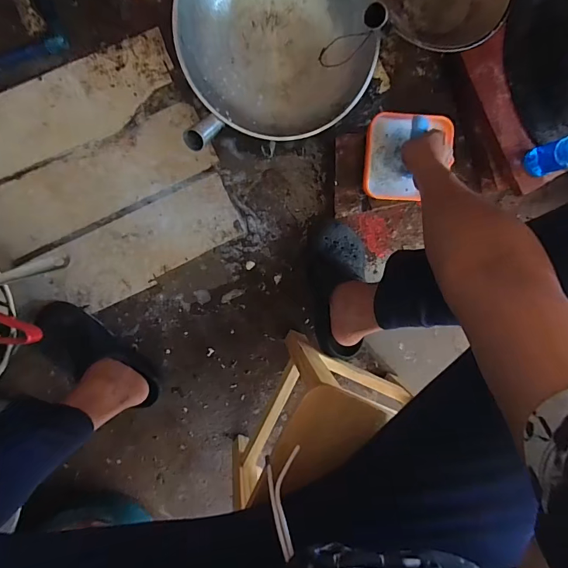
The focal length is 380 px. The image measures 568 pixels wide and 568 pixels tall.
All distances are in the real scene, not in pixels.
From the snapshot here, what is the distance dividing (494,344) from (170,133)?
648 mm

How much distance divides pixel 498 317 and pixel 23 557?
1.624 ft

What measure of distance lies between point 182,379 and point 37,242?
38.3 cm

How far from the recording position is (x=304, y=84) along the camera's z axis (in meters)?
0.721

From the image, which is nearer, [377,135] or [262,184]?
[377,135]

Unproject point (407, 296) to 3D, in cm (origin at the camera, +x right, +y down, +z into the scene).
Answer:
(19.2, 1.8, 60.8)

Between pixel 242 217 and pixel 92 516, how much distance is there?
2.235 ft

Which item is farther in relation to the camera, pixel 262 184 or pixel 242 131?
pixel 262 184

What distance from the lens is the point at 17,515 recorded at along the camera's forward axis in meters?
0.638

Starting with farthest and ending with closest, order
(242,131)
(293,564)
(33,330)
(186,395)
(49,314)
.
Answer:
(186,395) > (49,314) > (242,131) > (33,330) > (293,564)

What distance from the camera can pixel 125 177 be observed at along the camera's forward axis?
708 mm

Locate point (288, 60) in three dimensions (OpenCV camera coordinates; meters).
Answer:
(0.008, -0.424, 0.706)

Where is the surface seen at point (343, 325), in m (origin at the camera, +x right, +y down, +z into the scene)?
(0.103, 0.072, 0.680)

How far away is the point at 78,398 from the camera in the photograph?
600 mm

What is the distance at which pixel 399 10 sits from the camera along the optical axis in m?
0.660

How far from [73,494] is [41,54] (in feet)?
2.773

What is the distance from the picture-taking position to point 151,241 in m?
0.737

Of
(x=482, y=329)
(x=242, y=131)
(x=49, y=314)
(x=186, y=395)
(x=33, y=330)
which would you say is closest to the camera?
(x=482, y=329)

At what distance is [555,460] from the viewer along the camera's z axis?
0.213m

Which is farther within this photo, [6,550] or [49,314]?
[49,314]

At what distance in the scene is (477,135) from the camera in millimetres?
735

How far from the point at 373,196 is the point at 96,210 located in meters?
0.519

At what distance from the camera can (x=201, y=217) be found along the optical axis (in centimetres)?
74.3
